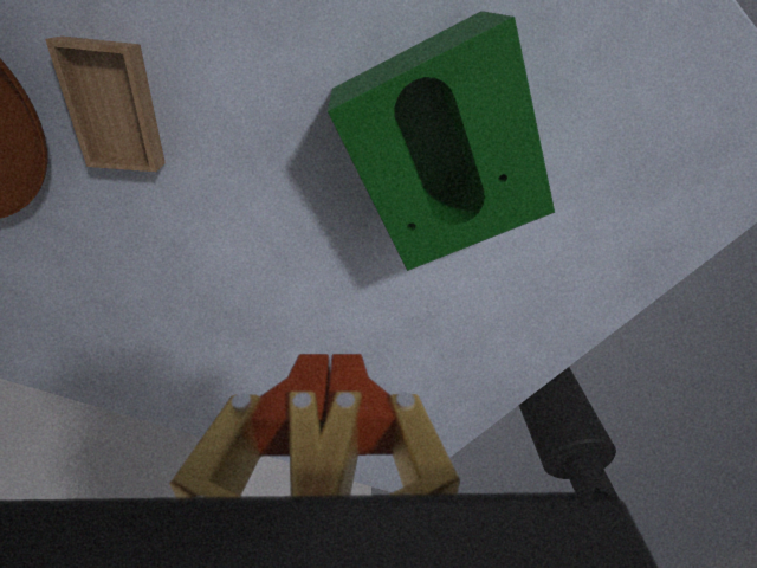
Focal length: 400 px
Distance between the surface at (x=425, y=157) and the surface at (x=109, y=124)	20.8 cm
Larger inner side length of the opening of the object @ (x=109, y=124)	6.5 cm
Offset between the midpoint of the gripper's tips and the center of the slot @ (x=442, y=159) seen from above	6.0 cm
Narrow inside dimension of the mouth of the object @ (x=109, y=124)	3.6 cm
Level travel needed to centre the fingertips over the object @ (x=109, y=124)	14.7 cm
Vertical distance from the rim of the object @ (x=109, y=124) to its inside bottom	1.3 cm
